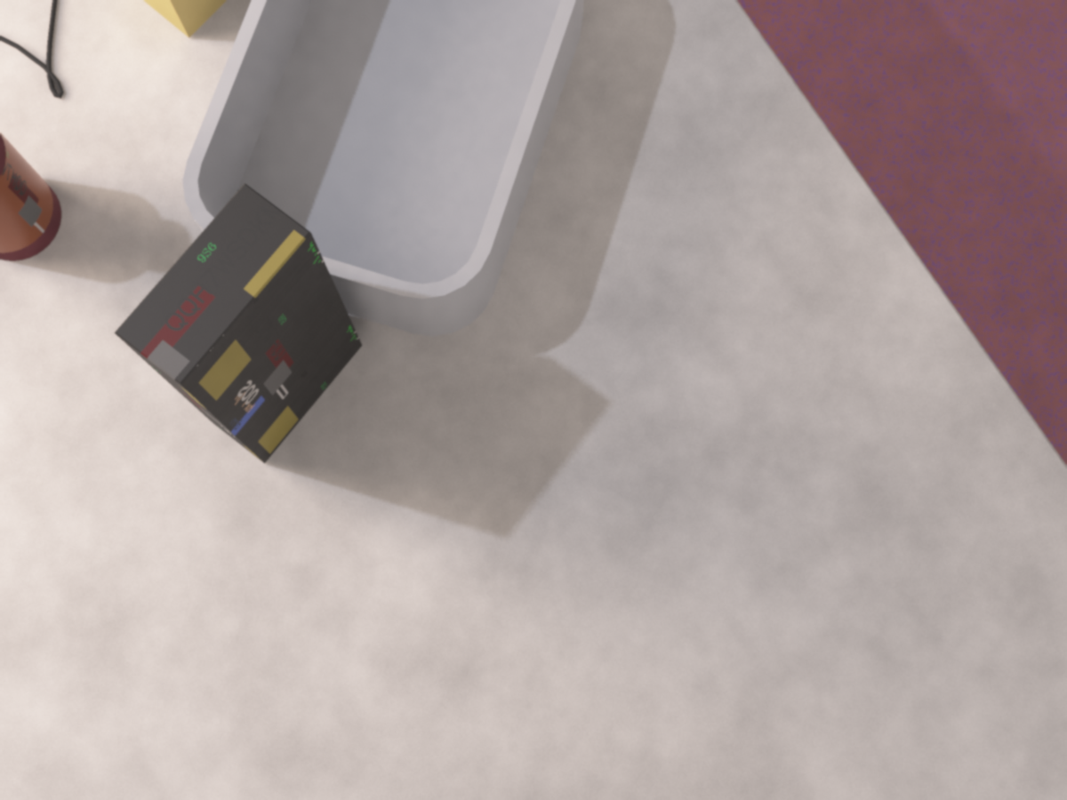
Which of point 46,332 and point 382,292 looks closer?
point 382,292

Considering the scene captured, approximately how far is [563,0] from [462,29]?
9.2cm

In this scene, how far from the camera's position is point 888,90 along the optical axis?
5.917 ft

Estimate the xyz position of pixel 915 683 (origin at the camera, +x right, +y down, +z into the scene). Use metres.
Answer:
(0.206, 0.153, 0.719)

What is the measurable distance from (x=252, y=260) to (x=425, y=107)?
9.81 inches

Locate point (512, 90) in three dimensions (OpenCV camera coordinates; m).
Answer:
(-0.012, -0.184, 0.794)

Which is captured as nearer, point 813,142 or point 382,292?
point 382,292

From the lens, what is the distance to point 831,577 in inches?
28.79

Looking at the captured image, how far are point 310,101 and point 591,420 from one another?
254 mm

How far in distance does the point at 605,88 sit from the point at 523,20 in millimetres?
66

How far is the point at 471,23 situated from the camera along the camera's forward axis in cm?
80.3

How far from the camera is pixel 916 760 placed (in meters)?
0.709

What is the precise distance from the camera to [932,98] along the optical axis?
70.90 inches

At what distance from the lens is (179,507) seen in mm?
739

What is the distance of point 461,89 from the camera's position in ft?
2.604

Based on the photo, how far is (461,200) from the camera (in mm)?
778

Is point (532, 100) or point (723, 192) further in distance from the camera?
point (723, 192)

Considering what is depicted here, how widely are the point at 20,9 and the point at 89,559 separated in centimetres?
34.0

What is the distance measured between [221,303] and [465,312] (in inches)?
7.55

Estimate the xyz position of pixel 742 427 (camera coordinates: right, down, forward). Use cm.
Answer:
(11.7, 1.5, 75.0)

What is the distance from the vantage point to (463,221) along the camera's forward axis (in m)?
0.775
